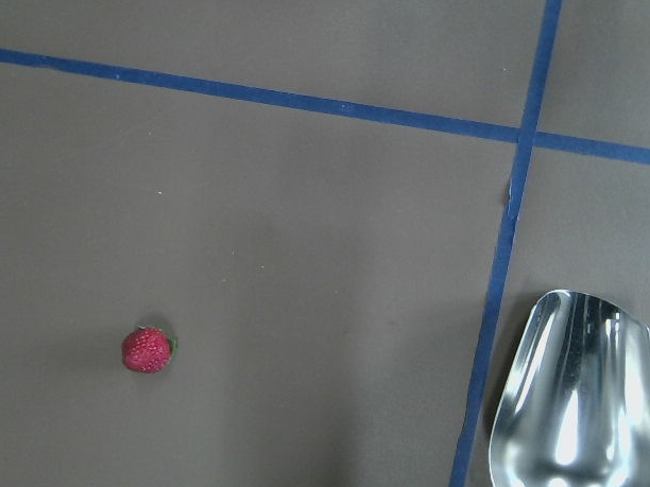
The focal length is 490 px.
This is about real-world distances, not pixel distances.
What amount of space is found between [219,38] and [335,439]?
28.8cm

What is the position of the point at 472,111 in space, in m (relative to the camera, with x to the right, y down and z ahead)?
(0.096, -0.086, 0.320)

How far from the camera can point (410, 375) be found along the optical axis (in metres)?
0.331

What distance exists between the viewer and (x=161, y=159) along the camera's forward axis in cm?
34.6

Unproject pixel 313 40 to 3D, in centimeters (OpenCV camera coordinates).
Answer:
(-0.8, -13.8, 33.1)

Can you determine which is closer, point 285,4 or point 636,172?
point 636,172

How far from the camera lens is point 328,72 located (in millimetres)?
331

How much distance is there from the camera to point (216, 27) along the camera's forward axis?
1.111 ft

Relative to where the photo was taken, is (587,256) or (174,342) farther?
(174,342)

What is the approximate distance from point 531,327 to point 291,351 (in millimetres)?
158

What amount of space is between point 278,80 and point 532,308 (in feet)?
0.745

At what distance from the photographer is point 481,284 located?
323mm

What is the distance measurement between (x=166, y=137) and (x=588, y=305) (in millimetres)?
302

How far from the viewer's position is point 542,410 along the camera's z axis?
0.307 meters

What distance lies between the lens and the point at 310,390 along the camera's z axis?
33.9cm

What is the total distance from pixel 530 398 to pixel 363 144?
7.66 inches

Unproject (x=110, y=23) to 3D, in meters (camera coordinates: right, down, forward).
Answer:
(-0.152, -0.157, 0.347)

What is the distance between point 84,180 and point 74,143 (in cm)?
2.8

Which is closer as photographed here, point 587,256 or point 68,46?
point 587,256

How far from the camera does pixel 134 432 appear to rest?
0.354 meters

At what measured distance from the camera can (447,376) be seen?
328 millimetres
